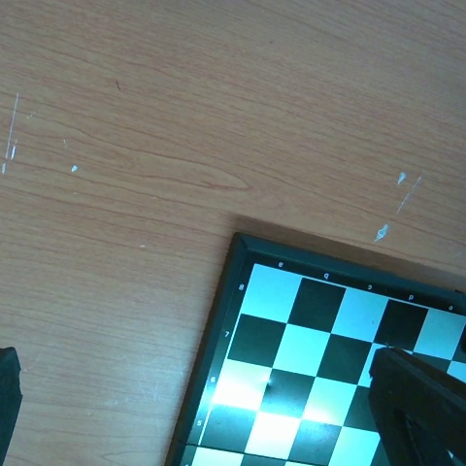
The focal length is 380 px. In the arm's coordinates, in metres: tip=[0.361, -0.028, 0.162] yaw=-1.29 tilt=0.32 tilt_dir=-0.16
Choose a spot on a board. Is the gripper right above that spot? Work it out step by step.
Board: at (300, 319)
Spot straight below the gripper: (162, 255)
Offset right in the image ≈ 0.086 m
Offset up in the image ≈ -0.041 m
Image right, in the arm's axes = (cos(yaw), sin(yaw)) = (cos(-1.29), sin(-1.29)) = (0.277, -0.961)
Image up, in the arm's axes = (-sin(yaw), cos(yaw)) = (0.961, 0.277)
Move = offset right × image right + offset up × image up = 0.086 × (0.277, -0.961) + (-0.041) × (0.961, 0.277) = (-0.016, -0.094) m
Target = tip + move = (0.361, -0.028) + (-0.016, -0.094) = (0.345, -0.122) m
Distance to move = √((-0.016)² + (-0.094)²) = 0.095 m
Lined up (within 0.02 m)? 0.095 ≥ 0.02, so no
